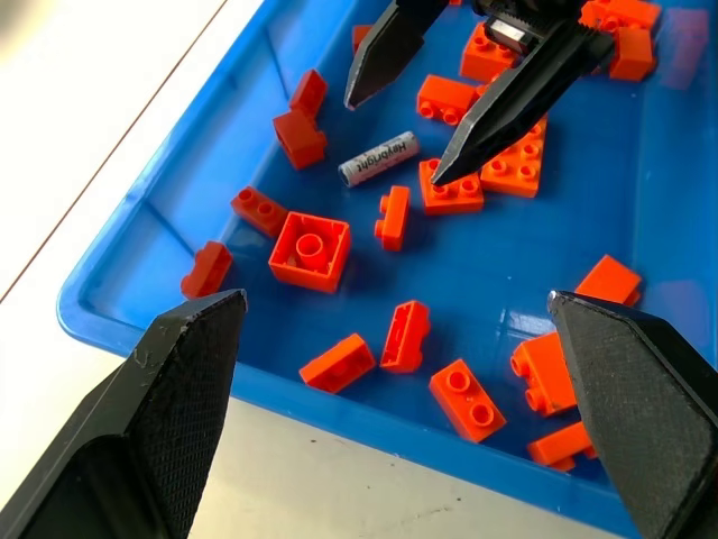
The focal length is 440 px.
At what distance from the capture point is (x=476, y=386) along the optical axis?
175mm

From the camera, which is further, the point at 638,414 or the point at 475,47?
the point at 475,47

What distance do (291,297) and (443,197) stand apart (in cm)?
9.2

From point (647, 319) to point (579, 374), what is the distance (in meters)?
0.019

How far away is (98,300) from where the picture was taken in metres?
0.169

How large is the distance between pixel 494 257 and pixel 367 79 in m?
0.108

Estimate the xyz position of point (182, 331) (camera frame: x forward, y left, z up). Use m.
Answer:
(0.071, 0.028, -0.010)

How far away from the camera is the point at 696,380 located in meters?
0.062

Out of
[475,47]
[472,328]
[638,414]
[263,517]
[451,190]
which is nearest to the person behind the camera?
[638,414]

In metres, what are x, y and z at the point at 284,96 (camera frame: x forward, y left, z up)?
(0.261, 0.043, 0.103)

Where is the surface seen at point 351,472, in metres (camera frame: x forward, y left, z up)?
(0.184, 0.003, -0.084)

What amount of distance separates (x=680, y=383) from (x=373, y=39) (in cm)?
19.4

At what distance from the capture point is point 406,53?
21.8 centimetres

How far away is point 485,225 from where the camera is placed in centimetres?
23.0

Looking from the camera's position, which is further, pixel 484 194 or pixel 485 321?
pixel 484 194

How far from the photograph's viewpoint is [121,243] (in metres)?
0.175

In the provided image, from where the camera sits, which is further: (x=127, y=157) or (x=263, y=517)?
(x=127, y=157)

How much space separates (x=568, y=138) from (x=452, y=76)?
0.081m

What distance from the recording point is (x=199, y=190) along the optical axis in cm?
21.0

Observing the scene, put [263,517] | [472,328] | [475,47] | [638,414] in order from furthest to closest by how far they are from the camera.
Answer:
[475,47]
[472,328]
[263,517]
[638,414]

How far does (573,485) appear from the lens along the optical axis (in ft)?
0.414

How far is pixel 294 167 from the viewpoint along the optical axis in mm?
254

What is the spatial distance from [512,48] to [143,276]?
186mm
